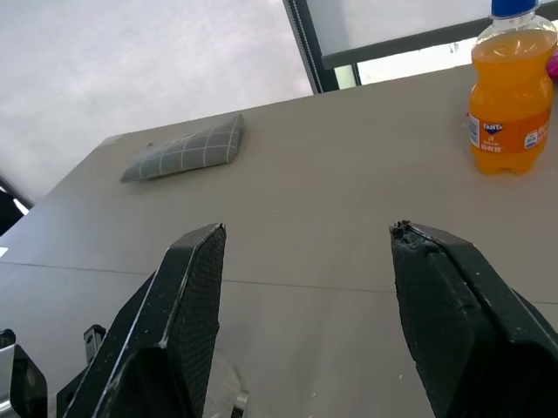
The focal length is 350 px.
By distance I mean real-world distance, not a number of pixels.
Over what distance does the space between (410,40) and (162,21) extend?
571 mm

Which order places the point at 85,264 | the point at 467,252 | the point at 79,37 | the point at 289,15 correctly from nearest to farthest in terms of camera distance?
1. the point at 467,252
2. the point at 85,264
3. the point at 289,15
4. the point at 79,37

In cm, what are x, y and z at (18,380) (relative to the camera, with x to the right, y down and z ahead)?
(-13.9, 9.3, 18.3)

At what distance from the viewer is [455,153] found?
37.5cm

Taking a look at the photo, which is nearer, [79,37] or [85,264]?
[85,264]

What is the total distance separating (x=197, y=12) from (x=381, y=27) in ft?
1.361

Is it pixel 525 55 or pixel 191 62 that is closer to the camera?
pixel 525 55

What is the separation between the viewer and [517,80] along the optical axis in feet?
0.884

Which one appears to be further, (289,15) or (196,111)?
(196,111)

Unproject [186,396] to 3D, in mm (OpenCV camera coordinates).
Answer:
(-17, 35, 63)

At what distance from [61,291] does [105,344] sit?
0.496 metres

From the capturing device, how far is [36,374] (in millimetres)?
199

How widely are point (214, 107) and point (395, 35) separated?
1.590 feet

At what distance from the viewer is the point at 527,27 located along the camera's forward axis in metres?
0.258

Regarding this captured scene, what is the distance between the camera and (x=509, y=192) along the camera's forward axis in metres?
0.315

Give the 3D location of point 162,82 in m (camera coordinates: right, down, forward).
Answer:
(-0.312, -0.348, 0.937)

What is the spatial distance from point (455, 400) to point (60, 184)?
0.903 meters

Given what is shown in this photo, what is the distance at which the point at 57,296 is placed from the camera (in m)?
0.461

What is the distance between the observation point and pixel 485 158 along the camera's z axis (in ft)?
1.067

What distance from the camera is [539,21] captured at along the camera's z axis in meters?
0.260

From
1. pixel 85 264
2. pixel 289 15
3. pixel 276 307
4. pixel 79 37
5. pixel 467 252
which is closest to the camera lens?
pixel 467 252

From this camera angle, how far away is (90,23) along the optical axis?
0.880 metres

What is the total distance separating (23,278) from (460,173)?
634 millimetres
